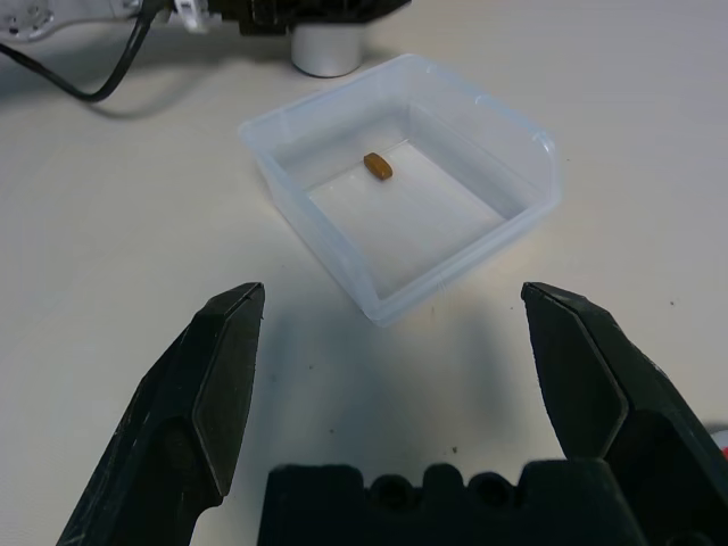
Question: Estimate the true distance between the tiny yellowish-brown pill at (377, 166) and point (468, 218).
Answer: 5.4 cm

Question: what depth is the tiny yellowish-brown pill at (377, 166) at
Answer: 23.1 cm

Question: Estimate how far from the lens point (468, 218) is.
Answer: 21.6 cm

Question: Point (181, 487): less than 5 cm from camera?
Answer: no

